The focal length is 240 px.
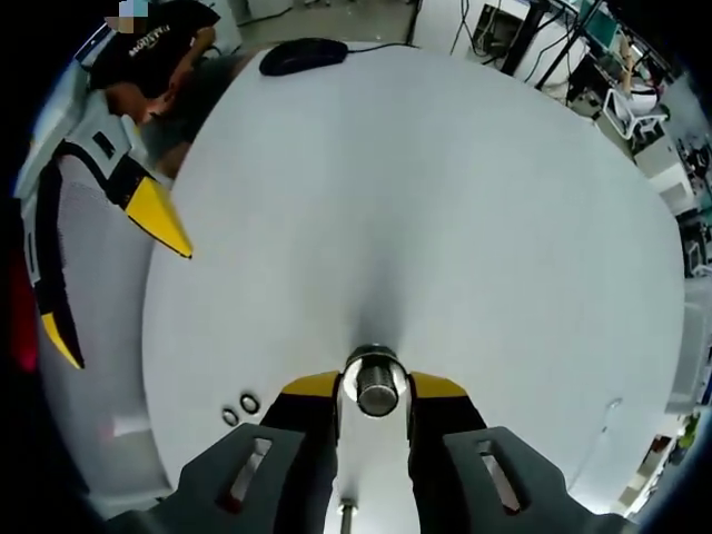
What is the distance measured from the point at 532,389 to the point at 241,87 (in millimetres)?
446

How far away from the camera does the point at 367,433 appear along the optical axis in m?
0.146

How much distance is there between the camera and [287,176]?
0.174 m

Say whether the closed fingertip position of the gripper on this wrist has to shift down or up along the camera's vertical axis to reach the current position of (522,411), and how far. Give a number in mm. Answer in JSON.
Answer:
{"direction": "down", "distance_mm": 60}

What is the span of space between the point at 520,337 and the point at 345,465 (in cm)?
17.3

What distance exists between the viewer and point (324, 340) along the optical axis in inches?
6.16

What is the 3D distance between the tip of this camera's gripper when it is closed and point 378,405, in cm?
3.3

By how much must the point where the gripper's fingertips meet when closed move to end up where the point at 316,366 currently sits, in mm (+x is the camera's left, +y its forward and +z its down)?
(38, 28, 5)

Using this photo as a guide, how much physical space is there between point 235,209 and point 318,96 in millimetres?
140

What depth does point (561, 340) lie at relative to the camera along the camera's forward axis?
0.154 meters

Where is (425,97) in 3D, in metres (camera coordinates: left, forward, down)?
(-0.061, 0.186, -0.177)

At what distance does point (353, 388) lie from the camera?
0.120 m

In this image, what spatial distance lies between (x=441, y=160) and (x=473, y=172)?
30 millimetres

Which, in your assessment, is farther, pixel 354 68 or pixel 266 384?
pixel 354 68

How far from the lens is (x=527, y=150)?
0.587 ft

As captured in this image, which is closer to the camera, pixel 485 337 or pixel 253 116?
pixel 485 337

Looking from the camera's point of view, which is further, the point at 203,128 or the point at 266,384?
the point at 203,128

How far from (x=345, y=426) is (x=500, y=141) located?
285mm

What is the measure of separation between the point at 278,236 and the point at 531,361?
0.747 feet

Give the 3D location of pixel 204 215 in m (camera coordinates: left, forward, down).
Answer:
(0.143, 0.171, -0.050)

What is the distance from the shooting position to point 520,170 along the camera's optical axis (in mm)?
175

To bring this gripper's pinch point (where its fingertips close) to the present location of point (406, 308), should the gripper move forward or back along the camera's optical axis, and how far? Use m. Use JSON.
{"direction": "forward", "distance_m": 0.034}

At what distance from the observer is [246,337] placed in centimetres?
15.7

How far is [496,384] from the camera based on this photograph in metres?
0.150

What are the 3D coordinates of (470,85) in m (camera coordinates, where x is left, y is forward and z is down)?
(-0.122, 0.191, -0.218)
